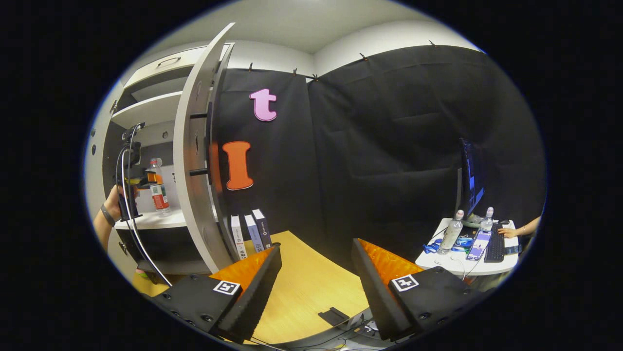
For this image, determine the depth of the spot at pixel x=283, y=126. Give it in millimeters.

Approximately 1007 mm.

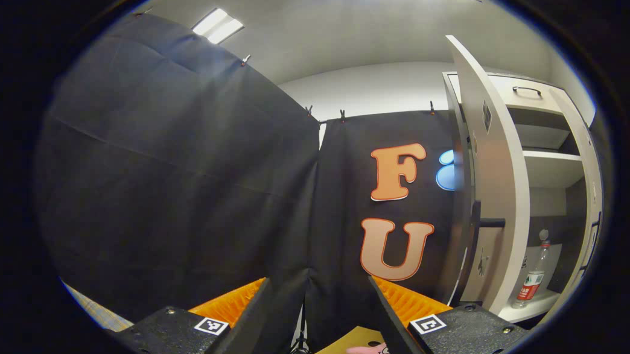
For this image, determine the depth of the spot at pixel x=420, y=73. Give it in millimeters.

Approximately 1237 mm.

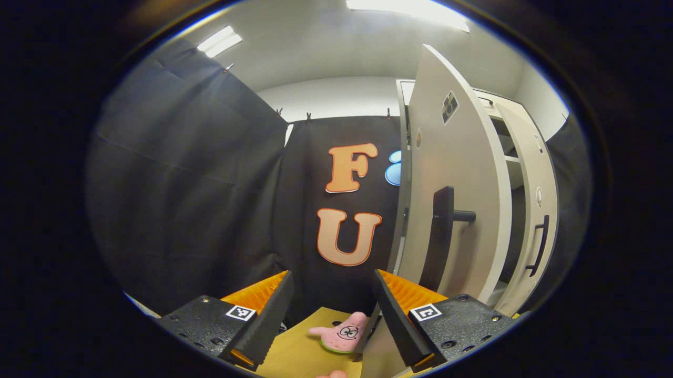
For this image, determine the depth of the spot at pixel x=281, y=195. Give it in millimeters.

Approximately 889 mm.

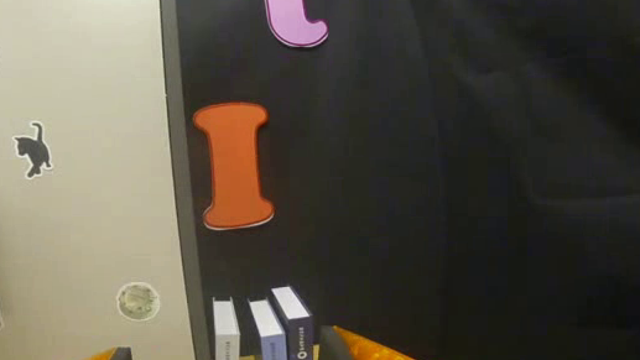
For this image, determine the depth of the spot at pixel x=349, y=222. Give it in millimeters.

Approximately 996 mm.

